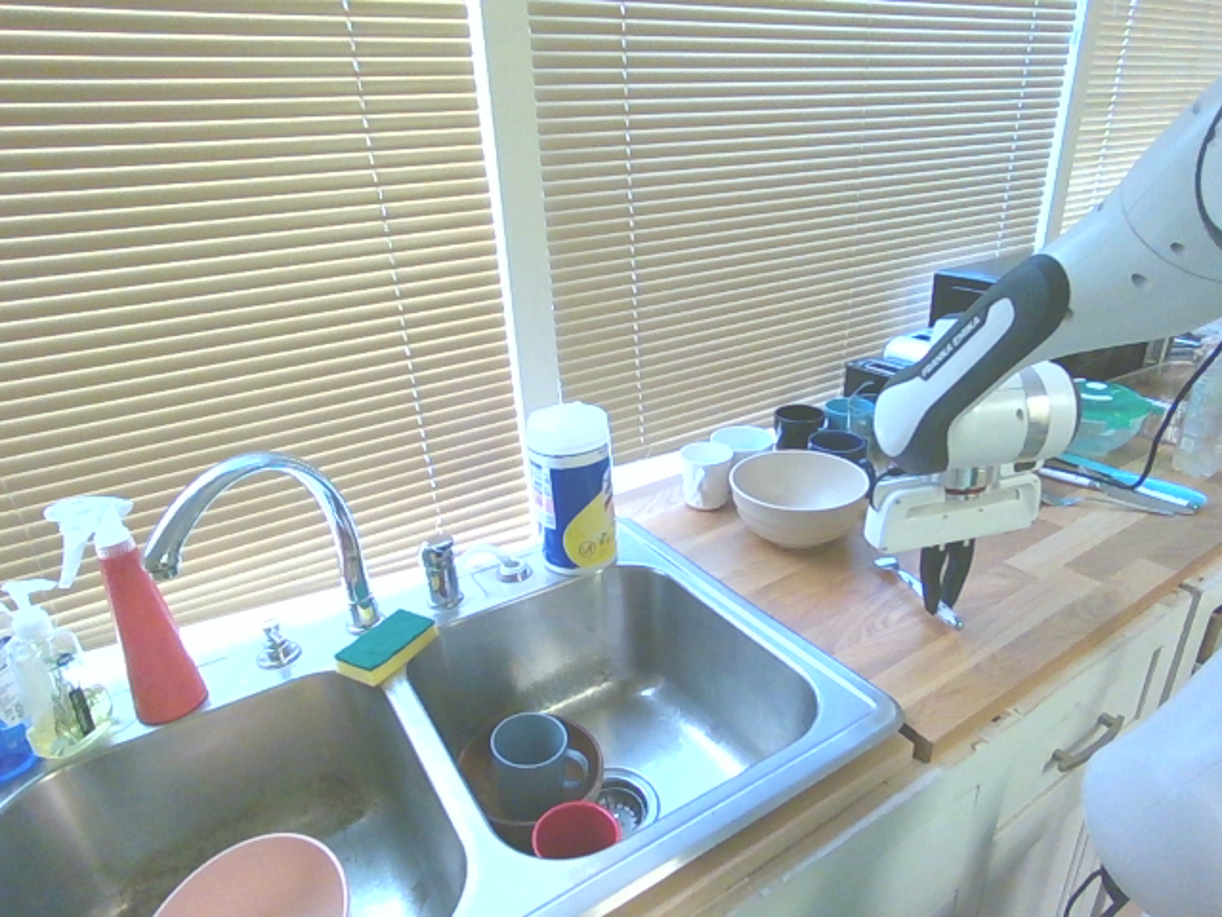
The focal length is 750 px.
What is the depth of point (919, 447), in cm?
65.9
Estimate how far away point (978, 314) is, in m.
0.57
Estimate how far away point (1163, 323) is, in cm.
49.0
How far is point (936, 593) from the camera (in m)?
0.86
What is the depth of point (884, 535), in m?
0.81
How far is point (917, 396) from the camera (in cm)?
64.7
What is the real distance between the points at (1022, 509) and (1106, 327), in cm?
38.3
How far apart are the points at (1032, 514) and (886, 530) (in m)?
0.18
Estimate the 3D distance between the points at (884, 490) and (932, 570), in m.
0.13
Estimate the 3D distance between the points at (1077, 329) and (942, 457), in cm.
17.8
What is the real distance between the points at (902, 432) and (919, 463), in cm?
3.2
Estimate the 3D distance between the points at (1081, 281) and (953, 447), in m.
0.19
